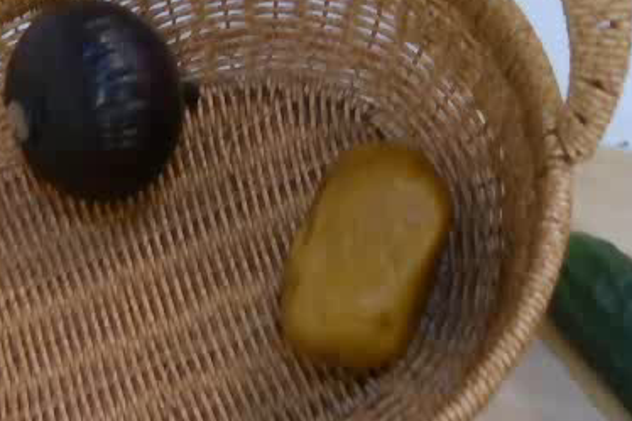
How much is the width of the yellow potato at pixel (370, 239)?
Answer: 5.3cm
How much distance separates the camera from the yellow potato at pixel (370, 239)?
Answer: 38.0cm
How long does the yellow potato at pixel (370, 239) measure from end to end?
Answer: 8.7cm
